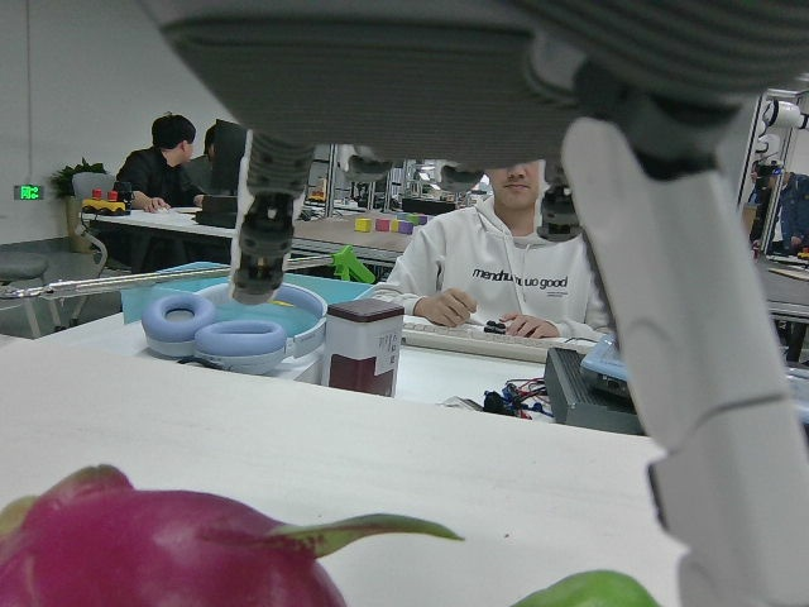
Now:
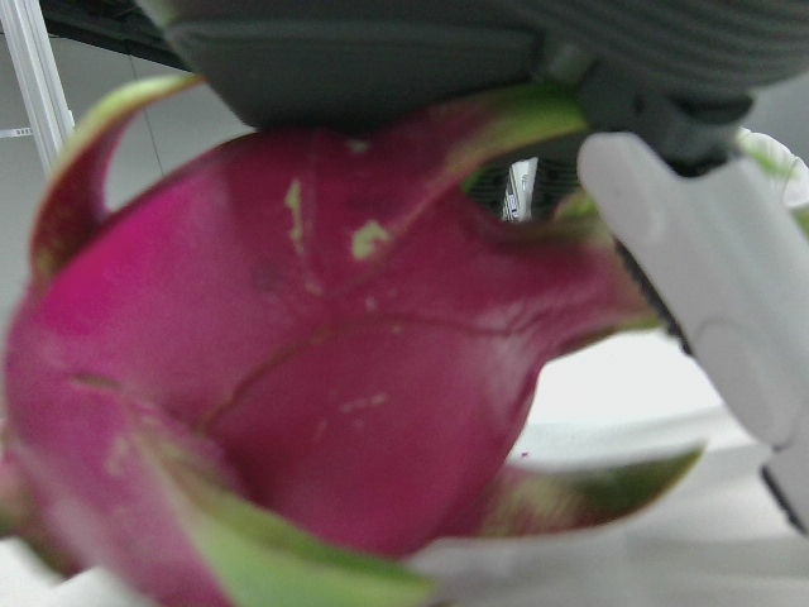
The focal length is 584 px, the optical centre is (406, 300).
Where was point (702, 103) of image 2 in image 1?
on the gripper
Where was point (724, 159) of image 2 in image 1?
on the gripper
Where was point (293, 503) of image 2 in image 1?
out of view
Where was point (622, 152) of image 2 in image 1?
moved
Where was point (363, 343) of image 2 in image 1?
out of view
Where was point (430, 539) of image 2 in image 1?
out of view
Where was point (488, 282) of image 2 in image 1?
out of view
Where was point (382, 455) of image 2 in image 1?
out of view
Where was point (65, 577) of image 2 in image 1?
out of view
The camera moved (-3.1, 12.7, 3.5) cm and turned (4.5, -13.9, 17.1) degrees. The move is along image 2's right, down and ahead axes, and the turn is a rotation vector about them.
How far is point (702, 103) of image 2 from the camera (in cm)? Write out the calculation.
Match in image 1: it moves with the camera, so can't triangulate
Depth by eye ≈ 7.1 cm
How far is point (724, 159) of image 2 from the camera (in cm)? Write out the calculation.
Match in image 1: it moves with the camera, so can't triangulate
Depth by eye ≈ 7.5 cm
